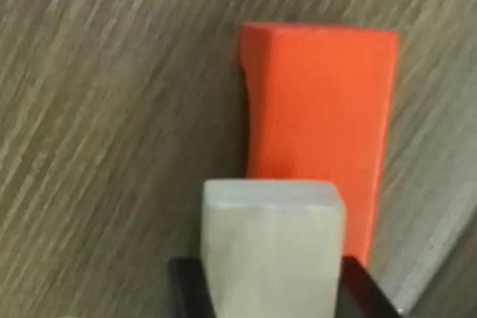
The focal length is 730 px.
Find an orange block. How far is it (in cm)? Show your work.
Pixel: (323, 103)
Edges: (249, 133), (384, 147)
Size in the image = sqrt((384 - 249)^2 + (147 - 133)^2) = 136 px
True size: about 3.1 cm
Depth = focal length * true size / size in the image = 730 * 3.1 / 136 = 16.6 cm
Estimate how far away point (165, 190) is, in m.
0.197
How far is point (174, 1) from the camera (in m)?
0.184
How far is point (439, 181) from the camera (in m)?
0.203
